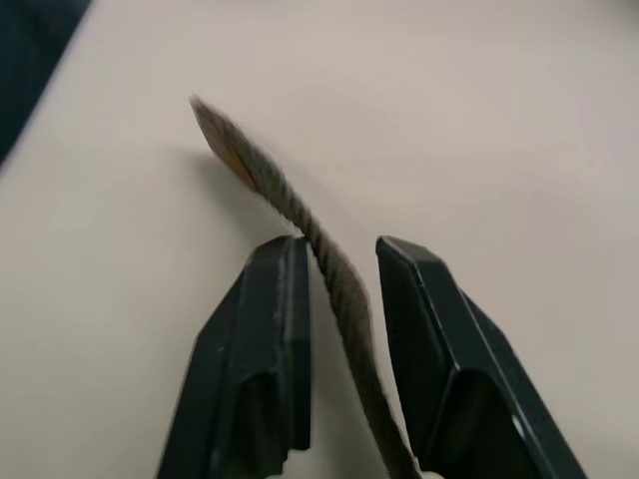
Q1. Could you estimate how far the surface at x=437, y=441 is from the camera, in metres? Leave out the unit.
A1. 0.064

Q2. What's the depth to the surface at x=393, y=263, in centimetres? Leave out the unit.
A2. 8.1

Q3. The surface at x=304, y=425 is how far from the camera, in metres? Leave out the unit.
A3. 0.064

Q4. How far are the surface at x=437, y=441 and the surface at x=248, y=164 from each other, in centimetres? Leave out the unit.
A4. 9.0

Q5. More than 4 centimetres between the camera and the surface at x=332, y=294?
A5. Yes.

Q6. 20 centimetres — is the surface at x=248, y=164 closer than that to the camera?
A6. Yes.

